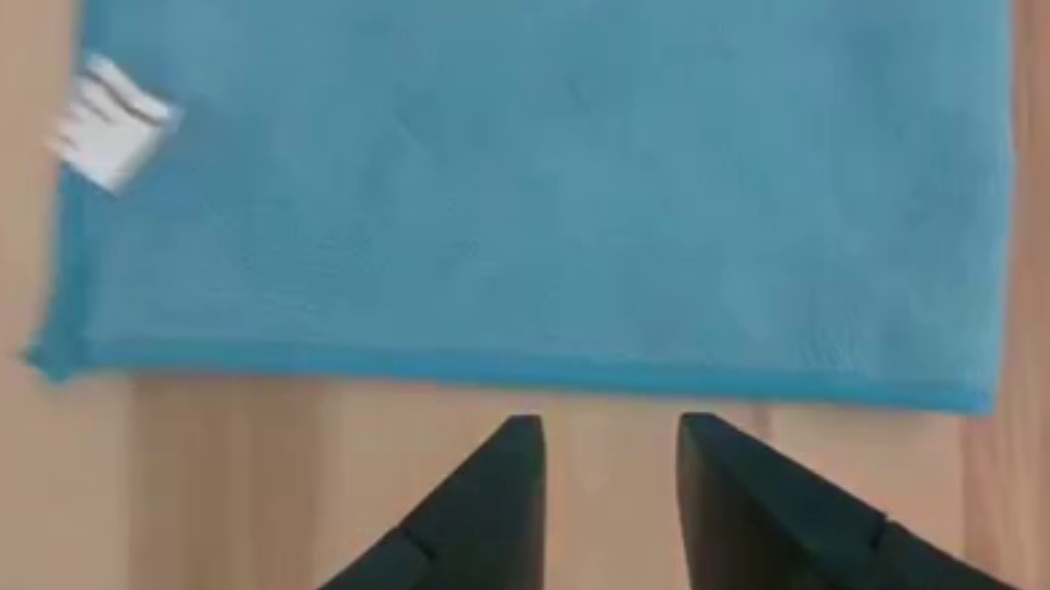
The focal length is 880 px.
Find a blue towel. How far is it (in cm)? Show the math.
Pixel: (561, 60)
Opposite edges: (82, 74), (1007, 109)
Apparent size = √((1007 - 82)² + (109 - 74)²) = 926 px
Physical size ≈ 20.0 cm
Depth = focal length × physical size / apparent size = 880 × 20.0 / 926 = 19.0 cm
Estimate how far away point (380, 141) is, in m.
0.181
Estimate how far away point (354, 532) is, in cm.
17.8
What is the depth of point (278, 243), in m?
0.179
